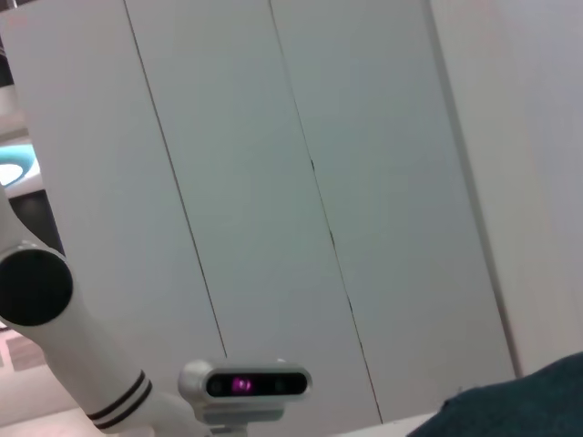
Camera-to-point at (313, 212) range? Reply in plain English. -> It's about 146 cm away.
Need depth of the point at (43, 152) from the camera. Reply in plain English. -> 152 cm from the camera.
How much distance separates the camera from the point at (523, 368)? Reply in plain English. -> Roughly 139 cm.
